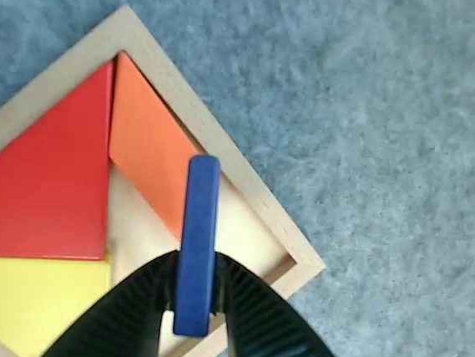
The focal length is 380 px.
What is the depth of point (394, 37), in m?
0.146
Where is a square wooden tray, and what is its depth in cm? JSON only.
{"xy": [159, 66], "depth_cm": 12.7}
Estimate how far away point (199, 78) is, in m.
0.136
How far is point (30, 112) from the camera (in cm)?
12.1
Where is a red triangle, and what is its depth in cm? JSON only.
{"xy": [42, 193], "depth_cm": 12.7}
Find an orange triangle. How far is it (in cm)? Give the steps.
Location: (150, 151)
Opposite edges: (119, 170), (179, 123)
Size in pixels = √((179 - 119)² + (170 - 123)²) = 76 px
True size ≈ 2.6 cm
Depth = focal length × true size / size in pixels = 380 × 2.6 / 76 = 13.0 cm
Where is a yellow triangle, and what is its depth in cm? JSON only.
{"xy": [20, 302], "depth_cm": 13.6}
